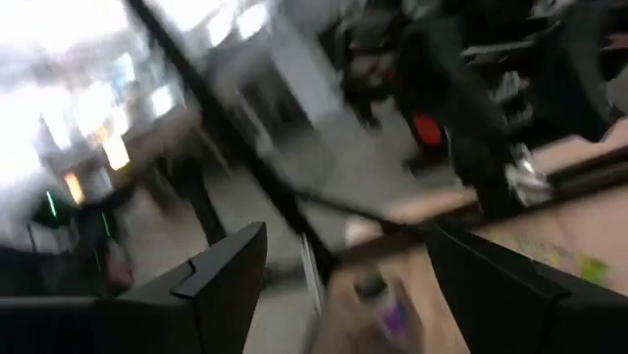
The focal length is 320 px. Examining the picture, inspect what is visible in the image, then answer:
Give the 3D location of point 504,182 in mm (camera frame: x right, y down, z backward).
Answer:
(318, 5, -530)

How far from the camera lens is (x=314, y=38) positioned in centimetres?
494.1

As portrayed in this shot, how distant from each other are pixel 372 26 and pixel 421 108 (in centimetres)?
5.8

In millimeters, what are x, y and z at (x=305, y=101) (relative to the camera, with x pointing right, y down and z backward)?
(-163, -1262, -5181)

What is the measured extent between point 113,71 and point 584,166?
14.032 feet

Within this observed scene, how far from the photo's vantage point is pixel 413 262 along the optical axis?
596 millimetres

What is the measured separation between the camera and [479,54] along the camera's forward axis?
20.1cm

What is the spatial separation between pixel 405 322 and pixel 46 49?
4.308 metres

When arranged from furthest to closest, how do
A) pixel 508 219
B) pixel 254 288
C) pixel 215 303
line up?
pixel 508 219 > pixel 254 288 > pixel 215 303

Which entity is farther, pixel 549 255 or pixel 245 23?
pixel 245 23

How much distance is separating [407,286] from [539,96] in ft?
1.419

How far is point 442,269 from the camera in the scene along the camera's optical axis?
0.096m

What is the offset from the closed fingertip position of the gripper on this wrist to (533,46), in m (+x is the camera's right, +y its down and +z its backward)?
(0.124, -0.100, -0.085)

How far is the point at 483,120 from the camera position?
0.516 ft

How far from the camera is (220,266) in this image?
71 mm

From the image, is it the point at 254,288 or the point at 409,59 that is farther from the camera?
the point at 409,59

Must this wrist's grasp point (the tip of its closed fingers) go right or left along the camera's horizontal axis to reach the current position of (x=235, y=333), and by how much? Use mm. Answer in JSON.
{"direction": "left", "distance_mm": 31}

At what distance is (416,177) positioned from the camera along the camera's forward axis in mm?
2633

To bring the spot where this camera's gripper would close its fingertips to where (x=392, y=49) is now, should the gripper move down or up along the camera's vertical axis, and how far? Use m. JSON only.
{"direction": "up", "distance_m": 0.098}

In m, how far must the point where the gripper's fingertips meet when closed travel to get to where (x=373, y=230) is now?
0.647

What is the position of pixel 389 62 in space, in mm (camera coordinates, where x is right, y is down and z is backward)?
(46, -73, -197)

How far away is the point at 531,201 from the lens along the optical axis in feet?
1.712

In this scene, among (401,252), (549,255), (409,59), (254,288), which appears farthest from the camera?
(401,252)

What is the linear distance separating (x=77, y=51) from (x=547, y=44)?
432.6 cm

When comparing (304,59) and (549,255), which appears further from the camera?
(304,59)

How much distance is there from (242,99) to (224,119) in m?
4.941

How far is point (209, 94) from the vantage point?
1.915 ft
